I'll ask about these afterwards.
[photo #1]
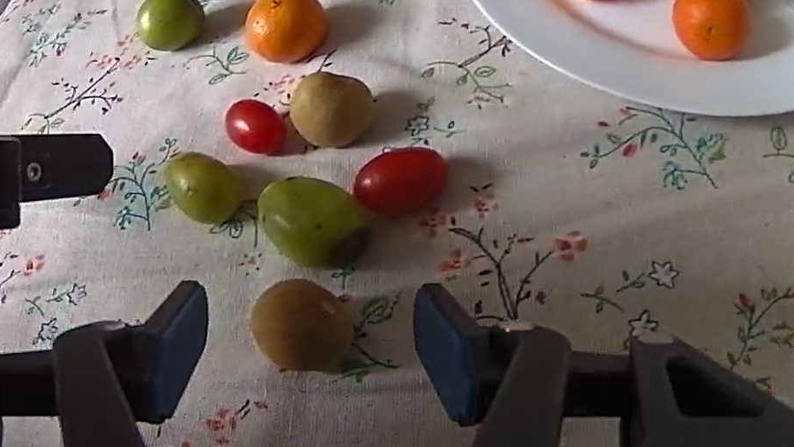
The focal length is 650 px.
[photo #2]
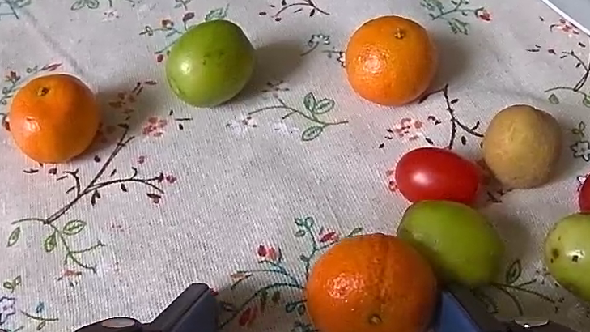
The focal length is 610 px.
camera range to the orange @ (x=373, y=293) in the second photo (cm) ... 14
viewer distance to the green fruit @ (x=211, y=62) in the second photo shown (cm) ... 20
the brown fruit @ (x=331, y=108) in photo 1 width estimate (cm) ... 3
